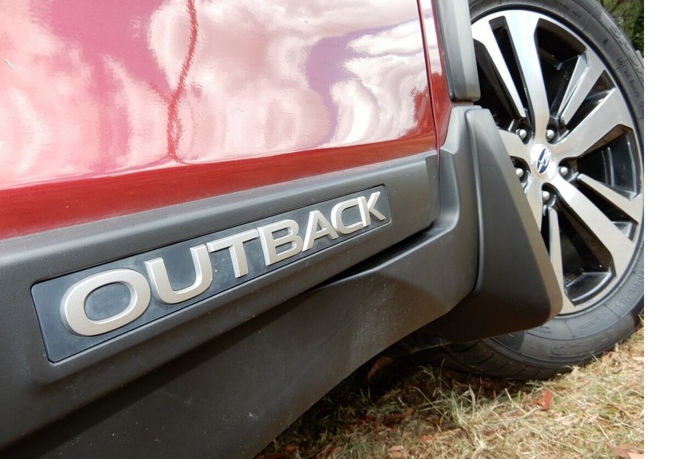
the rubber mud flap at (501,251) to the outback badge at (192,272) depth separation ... 30.1 cm
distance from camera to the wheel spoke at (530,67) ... 103.6 cm
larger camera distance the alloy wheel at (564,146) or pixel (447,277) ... the alloy wheel at (564,146)
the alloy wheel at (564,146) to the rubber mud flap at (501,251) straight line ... 33.9 cm
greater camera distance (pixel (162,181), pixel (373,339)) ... pixel (373,339)
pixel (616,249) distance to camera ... 116.3 cm
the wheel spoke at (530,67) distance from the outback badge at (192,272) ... 70.3 cm
